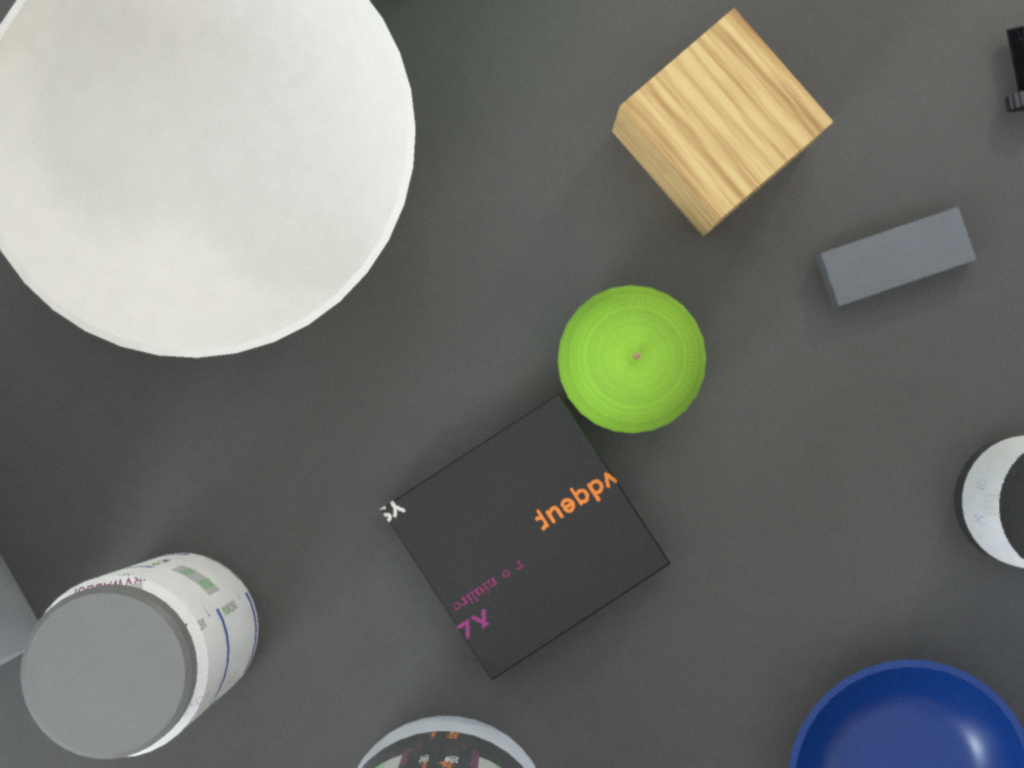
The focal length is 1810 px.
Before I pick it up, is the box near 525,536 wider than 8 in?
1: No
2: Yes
1

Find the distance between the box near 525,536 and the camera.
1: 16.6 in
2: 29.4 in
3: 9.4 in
2

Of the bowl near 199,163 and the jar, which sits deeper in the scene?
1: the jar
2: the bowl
2

